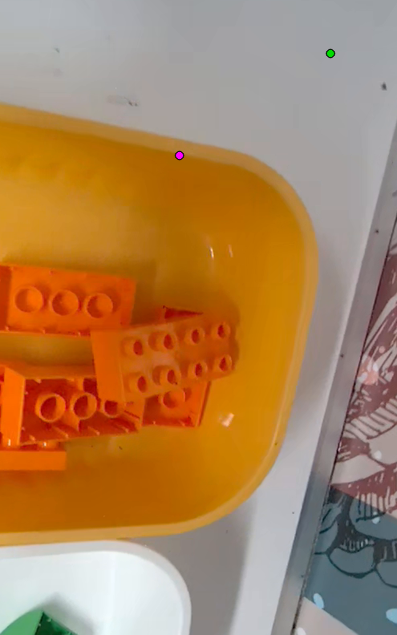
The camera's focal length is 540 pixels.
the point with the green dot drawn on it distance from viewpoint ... 31 centimeters
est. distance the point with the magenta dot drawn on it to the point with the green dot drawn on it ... 14 centimeters
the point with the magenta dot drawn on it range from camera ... 21 centimeters
